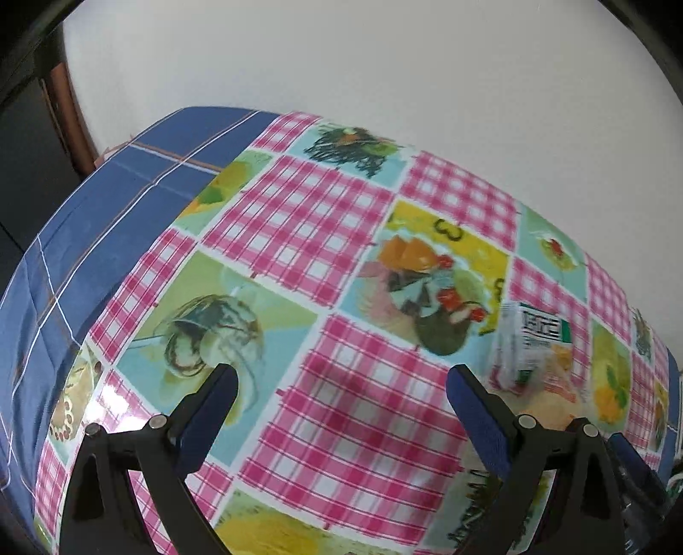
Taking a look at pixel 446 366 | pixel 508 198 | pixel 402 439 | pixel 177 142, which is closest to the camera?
pixel 402 439

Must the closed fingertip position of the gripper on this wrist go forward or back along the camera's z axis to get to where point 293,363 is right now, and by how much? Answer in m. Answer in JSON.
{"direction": "forward", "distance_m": 0.026}

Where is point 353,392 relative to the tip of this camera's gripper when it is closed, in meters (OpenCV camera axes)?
(0.008, 0.026, 0.021)

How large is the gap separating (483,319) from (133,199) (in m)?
0.37

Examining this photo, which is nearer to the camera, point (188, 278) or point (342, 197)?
point (188, 278)

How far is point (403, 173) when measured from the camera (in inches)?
9.13

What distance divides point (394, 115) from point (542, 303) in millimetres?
248

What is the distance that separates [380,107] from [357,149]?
0.07 metres

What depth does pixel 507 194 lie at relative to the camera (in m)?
0.24

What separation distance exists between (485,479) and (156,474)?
0.617 ft

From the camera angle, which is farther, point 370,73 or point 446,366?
point 370,73

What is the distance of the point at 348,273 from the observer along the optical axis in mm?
186

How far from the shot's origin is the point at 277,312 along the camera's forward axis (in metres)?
0.17

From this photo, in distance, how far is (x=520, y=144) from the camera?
0.19 metres

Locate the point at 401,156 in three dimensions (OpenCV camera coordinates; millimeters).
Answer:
(63, -143, 242)

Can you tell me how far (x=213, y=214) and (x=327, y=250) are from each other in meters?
0.11

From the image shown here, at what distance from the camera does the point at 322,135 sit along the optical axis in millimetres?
250

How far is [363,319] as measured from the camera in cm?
17.3

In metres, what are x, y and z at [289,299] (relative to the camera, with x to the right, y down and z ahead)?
(-0.035, 0.004, 0.176)

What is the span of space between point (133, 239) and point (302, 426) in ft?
0.74

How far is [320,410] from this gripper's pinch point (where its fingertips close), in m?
0.04

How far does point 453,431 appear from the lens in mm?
143

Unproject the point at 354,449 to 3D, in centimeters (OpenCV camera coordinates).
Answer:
(0.8, 9.2, 13.5)

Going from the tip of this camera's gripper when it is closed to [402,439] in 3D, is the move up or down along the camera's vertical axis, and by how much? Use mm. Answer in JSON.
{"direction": "down", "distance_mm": 54}

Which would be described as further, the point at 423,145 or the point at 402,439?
the point at 423,145

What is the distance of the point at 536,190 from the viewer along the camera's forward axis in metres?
0.22

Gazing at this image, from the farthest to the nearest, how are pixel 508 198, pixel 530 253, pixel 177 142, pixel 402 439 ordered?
pixel 177 142 → pixel 508 198 → pixel 530 253 → pixel 402 439
